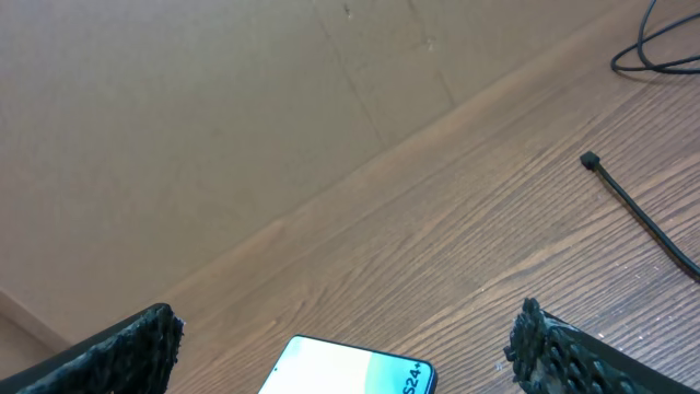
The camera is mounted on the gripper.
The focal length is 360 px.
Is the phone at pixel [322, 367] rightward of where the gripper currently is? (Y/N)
N
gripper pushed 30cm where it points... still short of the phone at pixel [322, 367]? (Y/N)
N
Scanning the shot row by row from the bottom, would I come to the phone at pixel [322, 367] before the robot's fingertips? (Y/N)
Y
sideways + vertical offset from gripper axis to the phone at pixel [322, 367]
2.4cm to the left / 19.4cm down
